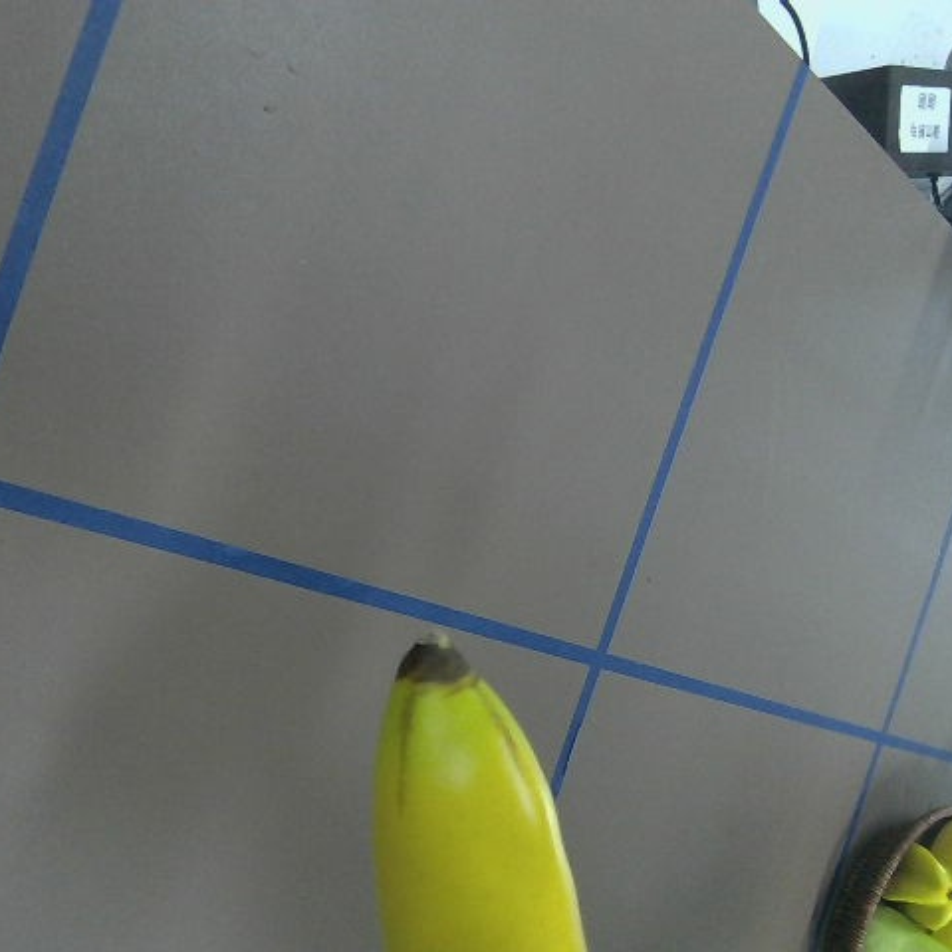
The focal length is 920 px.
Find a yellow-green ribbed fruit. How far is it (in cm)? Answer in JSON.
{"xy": [471, 857], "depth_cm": 14.5}
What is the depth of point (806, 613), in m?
0.69
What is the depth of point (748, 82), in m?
0.55
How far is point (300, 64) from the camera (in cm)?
39.3
